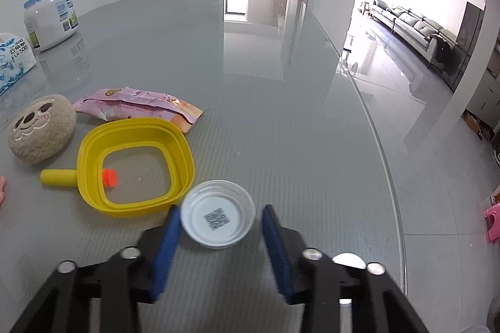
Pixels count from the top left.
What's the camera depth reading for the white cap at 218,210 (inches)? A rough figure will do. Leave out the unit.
5
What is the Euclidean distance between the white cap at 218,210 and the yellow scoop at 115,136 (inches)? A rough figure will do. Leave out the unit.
3
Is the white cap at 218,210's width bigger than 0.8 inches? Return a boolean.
True
